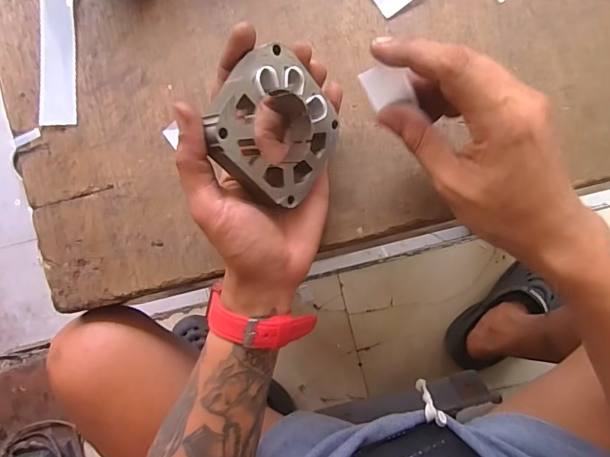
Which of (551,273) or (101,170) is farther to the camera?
(101,170)

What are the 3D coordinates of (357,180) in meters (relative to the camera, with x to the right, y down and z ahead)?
(0.040, -0.035, 0.352)

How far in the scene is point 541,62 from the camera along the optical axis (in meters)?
0.35

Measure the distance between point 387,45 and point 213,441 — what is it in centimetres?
28.8

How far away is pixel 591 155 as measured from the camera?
1.122ft

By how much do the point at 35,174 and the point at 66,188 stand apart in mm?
31

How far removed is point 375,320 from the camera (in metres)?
0.82

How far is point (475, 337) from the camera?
724 millimetres

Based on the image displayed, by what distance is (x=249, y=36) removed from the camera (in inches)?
11.15

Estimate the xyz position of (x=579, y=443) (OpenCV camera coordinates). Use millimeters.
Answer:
(249, 196, 386)

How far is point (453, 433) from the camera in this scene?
433 millimetres

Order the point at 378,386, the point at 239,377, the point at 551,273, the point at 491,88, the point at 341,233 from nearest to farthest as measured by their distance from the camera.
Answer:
the point at 491,88
the point at 551,273
the point at 239,377
the point at 341,233
the point at 378,386

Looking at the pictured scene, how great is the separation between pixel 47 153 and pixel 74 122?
3.5 cm

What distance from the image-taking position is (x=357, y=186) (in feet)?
1.15

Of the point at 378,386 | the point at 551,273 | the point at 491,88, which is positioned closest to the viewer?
the point at 491,88

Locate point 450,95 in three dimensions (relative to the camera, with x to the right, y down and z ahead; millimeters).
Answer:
(78, -69, 248)

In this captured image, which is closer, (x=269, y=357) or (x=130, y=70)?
(x=269, y=357)

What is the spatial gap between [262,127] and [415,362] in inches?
24.18

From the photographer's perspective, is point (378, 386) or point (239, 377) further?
point (378, 386)

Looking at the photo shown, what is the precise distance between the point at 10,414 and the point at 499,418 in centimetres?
92.8

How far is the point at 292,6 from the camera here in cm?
37.0

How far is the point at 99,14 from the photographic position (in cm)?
37.8

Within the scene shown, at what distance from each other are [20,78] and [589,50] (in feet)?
1.46
